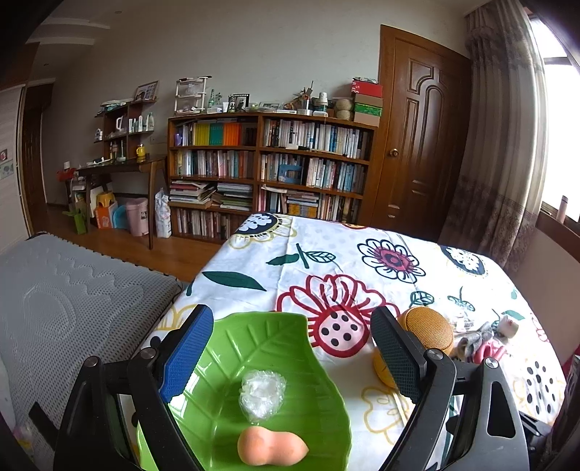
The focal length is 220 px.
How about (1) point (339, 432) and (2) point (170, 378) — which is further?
(1) point (339, 432)

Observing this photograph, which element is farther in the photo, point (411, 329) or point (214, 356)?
point (214, 356)

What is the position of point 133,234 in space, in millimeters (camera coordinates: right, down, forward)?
(-1547, -111, 1792)

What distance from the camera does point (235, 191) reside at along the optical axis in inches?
64.77

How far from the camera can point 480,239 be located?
1.162 m

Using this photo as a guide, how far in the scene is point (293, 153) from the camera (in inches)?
59.49

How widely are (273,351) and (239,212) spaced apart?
155.3cm

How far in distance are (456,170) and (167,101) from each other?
261.0 centimetres

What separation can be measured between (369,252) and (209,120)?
164.4 cm

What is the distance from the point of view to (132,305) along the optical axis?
62.3cm

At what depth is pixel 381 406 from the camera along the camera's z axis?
0.586ft

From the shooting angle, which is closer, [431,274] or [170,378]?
[170,378]

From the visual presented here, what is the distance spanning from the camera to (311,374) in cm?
19.8

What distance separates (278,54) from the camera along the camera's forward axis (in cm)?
126.4

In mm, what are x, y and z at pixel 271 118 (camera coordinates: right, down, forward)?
(-138, -909, 1407)

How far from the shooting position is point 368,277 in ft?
1.237

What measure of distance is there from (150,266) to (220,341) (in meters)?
1.578

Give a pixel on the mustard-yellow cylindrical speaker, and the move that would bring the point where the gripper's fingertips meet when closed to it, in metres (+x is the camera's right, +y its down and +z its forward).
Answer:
(431, 326), offset (0.141, 0.046, 0.050)

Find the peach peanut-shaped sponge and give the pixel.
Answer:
(270, 449)
